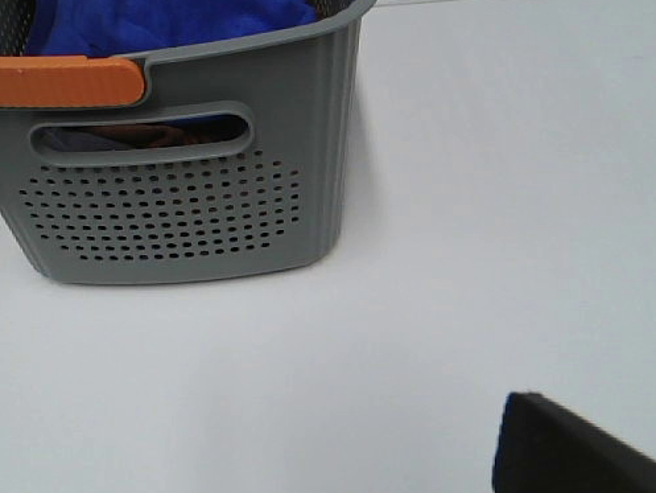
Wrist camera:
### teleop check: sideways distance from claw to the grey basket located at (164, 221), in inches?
left 1.7

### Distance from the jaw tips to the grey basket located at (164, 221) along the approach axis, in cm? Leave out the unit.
29.3

